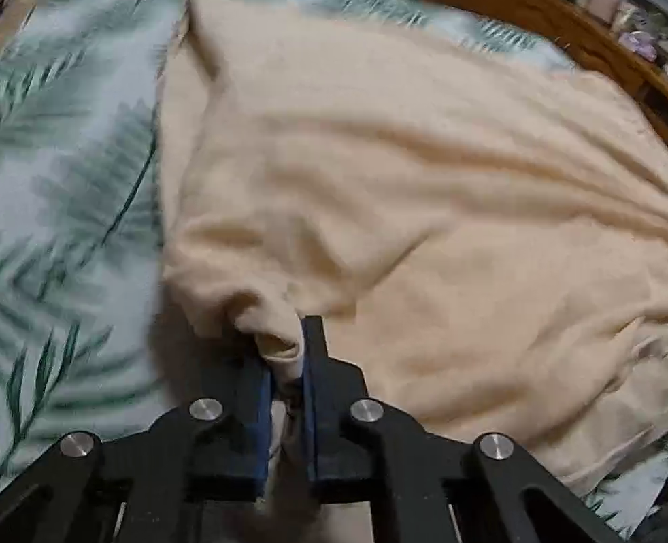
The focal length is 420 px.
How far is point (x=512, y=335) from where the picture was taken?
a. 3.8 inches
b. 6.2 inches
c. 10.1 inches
b. 6.2 inches
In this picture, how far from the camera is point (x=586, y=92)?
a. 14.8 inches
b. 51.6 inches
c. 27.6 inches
a. 14.8 inches
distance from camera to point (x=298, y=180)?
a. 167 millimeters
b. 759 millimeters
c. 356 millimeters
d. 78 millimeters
a. 167 millimeters
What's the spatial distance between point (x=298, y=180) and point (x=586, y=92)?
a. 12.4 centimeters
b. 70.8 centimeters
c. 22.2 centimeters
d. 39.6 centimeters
d. 39.6 centimeters
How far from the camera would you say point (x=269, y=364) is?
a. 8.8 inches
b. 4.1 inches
b. 4.1 inches
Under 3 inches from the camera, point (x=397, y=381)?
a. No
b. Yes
a. No
